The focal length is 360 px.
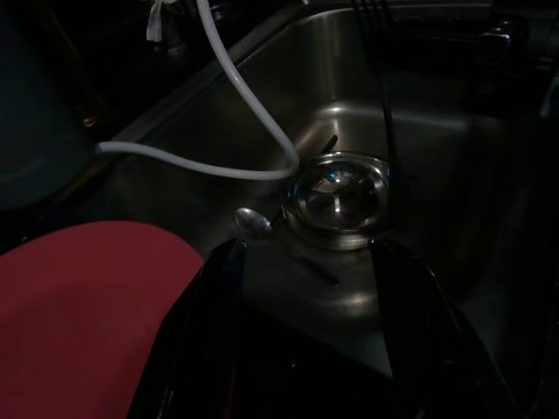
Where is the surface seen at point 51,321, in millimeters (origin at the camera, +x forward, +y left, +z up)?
(206, 134, -67)

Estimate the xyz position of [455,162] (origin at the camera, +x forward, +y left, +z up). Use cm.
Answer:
(53.1, -26.3, 6.6)

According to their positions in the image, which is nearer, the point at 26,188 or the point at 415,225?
the point at 26,188

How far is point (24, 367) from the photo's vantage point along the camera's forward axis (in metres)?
0.19

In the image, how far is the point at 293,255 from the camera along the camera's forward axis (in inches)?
18.98

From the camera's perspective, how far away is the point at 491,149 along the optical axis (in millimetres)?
521

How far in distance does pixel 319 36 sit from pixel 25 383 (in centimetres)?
56.8

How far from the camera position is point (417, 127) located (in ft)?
1.94

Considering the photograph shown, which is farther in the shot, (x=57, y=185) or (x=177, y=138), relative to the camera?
(x=177, y=138)

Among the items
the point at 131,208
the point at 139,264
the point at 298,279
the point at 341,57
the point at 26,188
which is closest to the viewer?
the point at 139,264

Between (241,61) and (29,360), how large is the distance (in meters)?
0.42

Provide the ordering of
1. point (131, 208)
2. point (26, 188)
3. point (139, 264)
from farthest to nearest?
point (131, 208)
point (26, 188)
point (139, 264)

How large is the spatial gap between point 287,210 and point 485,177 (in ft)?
0.93

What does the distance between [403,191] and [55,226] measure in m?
0.43

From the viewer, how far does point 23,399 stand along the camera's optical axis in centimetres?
17.9

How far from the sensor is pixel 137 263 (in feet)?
0.70

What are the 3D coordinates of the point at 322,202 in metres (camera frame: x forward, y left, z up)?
(0.482, -0.057, 0.005)

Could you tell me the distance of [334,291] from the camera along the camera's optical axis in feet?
1.43

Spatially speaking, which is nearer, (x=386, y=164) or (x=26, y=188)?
(x=26, y=188)

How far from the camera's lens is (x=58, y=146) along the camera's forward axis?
299mm

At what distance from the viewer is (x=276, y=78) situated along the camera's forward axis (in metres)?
0.55

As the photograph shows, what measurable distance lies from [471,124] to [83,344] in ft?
1.92

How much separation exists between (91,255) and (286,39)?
1.466 ft
